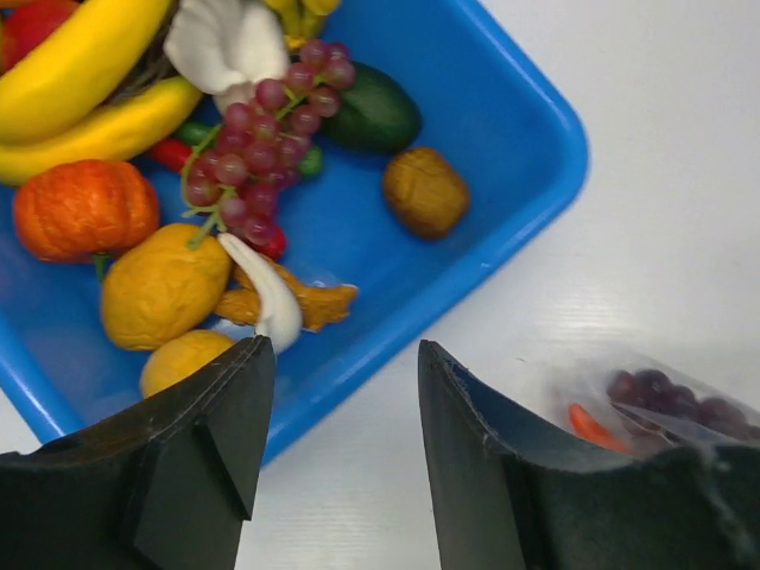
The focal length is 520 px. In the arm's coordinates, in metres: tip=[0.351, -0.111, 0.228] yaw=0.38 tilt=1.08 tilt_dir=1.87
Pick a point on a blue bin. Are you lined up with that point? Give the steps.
Blue bin: at (18, 303)
Where the gripper would land, going straight down: (322, 363)
Gap right in the image ≈ -0.151 m
Gap up in the image ≈ 0.028 m
Image right, in the arm's axes = (cos(yaw), sin(yaw)) = (cos(0.38), sin(0.38)) = (0.929, 0.371)
Image up, in the arm's axes = (-sin(yaw), cos(yaw)) = (-0.371, 0.929)
Move = gap right × image right + gap up × image up = -0.151 × (0.929, 0.371) + 0.028 × (-0.371, 0.929) = (-0.151, -0.030) m
Target = tip + move = (0.351, -0.111) + (-0.151, -0.030) = (0.200, -0.141) m
Length of the move = √((-0.151)² + (-0.030)²) = 0.154 m
Lined up (within 0.02 m)? 0.154 ≥ 0.02, so no
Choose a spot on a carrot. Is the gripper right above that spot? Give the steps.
Carrot: at (584, 424)
Where the gripper would land, going straight down: (322, 363)
Gap right in the image ≈ 0.194 m
Gap up in the image ≈ -0.035 m
Image right, in the arm's axes = (cos(yaw), sin(yaw)) = (cos(0.38), sin(0.38)) = (0.929, 0.371)
Image up, in the arm's axes = (-sin(yaw), cos(yaw)) = (-0.371, 0.929)
Move = gap right × image right + gap up × image up = 0.194 × (0.929, 0.371) + (-0.035) × (-0.371, 0.929) = (0.193, 0.039) m
Target = tip + move = (0.351, -0.111) + (0.193, 0.039) = (0.544, -0.072) m
Length of the move = √(0.193² + 0.039²) = 0.197 m
Lined up (within 0.02 m)? 0.197 ≥ 0.02, so no
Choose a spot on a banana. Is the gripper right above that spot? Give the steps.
Banana: at (46, 94)
Where the gripper would land, going straight down: (322, 363)
Gap right in the image ≈ -0.150 m
Gap up in the image ≈ 0.142 m
Image right, in the arm's axes = (cos(yaw), sin(yaw)) = (cos(0.38), sin(0.38)) = (0.929, 0.371)
Image up, in the arm's axes = (-sin(yaw), cos(yaw)) = (-0.371, 0.929)
Move = gap right × image right + gap up × image up = -0.150 × (0.929, 0.371) + 0.142 × (-0.371, 0.929) = (-0.192, 0.076) m
Target = tip + move = (0.351, -0.111) + (-0.192, 0.076) = (0.159, -0.035) m
Length of the move = √((-0.192)² + 0.076²) = 0.206 m
Lined up (within 0.02 m)? 0.206 ≥ 0.02, so no
